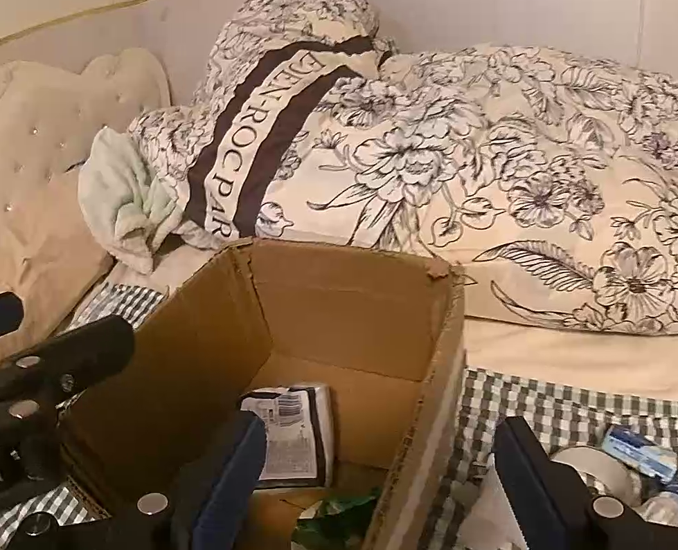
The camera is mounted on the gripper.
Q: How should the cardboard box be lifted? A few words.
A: Grip opposite sides, keep upright.
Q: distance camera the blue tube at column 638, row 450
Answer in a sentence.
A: Relative to the camera, the blue tube at column 638, row 450 sits at a depth of 26.3cm.
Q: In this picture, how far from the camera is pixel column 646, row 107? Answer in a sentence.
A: The depth at pixel column 646, row 107 is 50.0cm.
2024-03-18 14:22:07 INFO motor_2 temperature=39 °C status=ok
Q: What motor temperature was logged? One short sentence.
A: The logged motor temperature was 39 °C.
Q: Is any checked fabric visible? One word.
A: Yes
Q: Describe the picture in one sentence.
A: An open cardboard box with a white packet and something green inside sits on a bed with checked fabric, in front of floral bedding, with dark gripper parts in the foreground.
